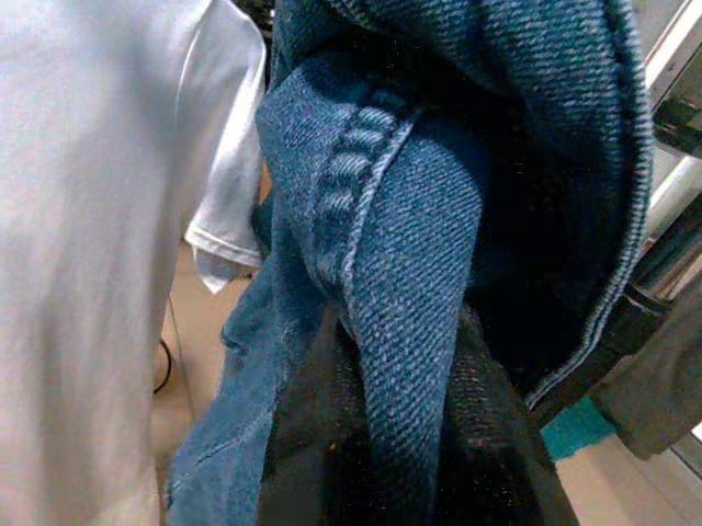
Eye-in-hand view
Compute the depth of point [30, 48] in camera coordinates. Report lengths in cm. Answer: 22.7
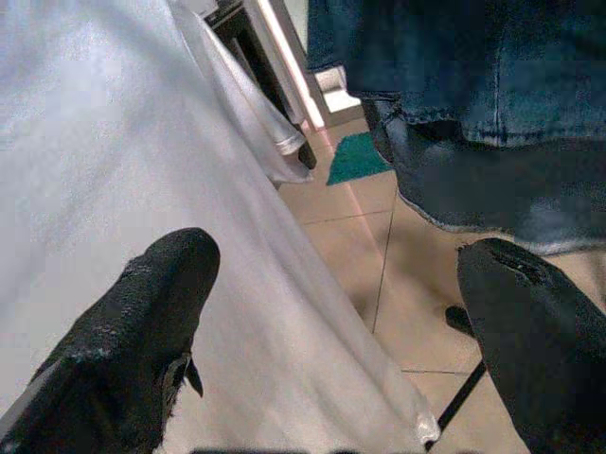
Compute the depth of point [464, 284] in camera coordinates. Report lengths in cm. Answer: 9.9
